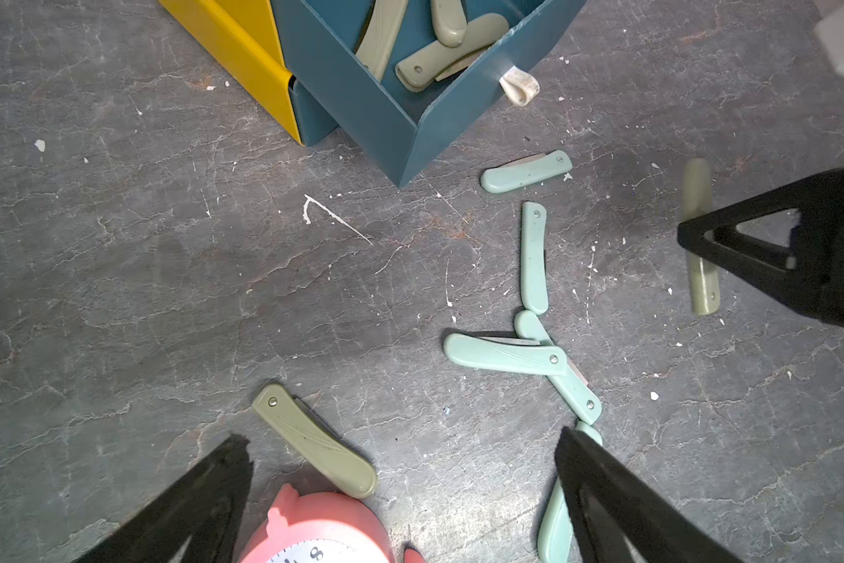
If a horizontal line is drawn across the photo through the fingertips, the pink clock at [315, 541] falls below it.
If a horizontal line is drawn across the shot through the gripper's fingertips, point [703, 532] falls below it.
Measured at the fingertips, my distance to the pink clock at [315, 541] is 136 mm.
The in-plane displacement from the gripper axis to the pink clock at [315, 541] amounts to 51 mm to the left and 120 mm down.
